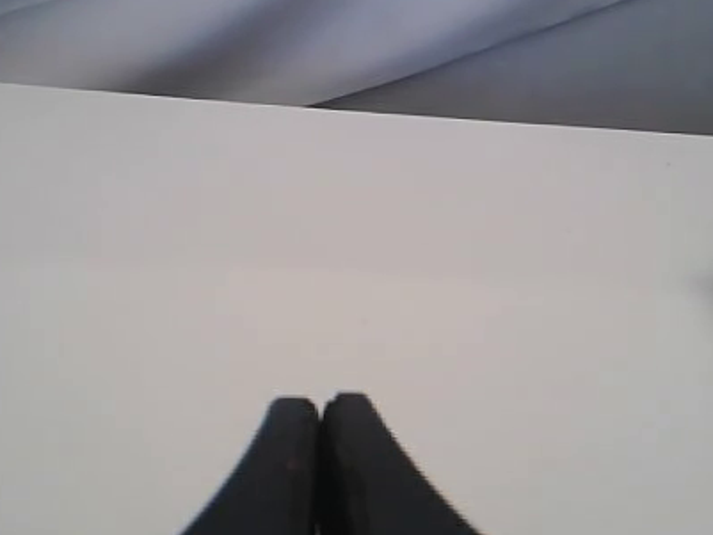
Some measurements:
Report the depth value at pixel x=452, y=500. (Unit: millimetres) Looks like 359 mm.
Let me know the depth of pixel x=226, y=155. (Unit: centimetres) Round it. 61 cm.
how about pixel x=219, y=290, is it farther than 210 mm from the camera yep
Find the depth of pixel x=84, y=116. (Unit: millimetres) Depth: 643 mm.
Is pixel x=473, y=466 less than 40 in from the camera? yep
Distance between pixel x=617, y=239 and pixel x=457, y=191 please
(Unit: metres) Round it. About 0.11 m apart.
